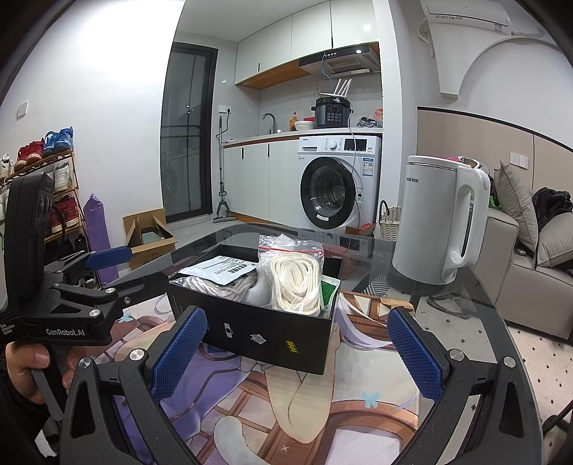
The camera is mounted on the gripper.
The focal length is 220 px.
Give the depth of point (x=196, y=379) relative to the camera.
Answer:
17.0 cm from the camera.
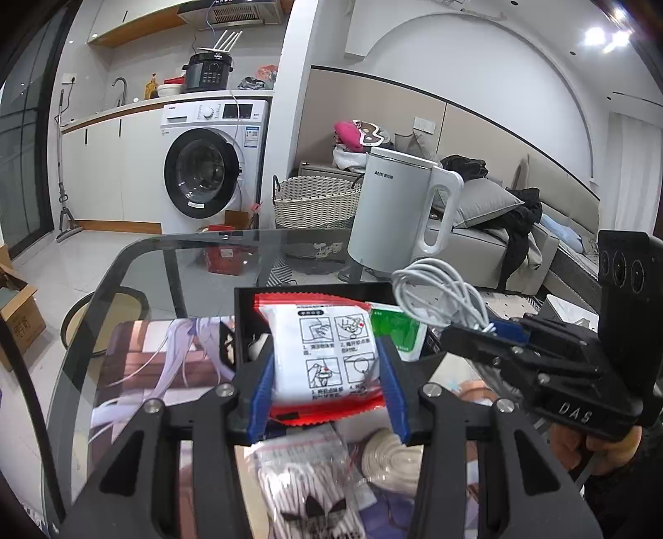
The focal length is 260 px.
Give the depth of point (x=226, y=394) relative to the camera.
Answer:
7.3 cm from the camera.
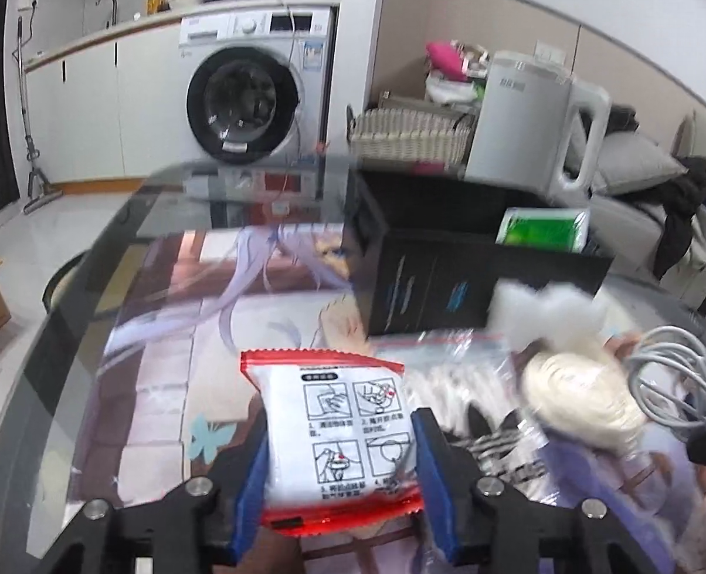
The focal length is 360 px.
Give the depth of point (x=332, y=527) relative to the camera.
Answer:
9.3 cm from the camera.
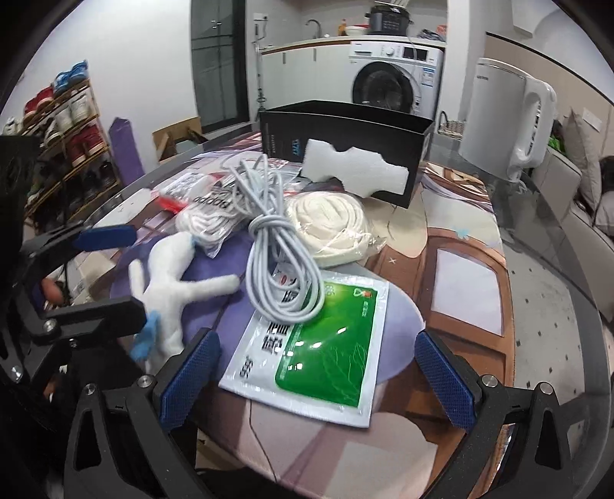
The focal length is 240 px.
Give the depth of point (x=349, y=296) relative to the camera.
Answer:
13.6 cm from the camera.
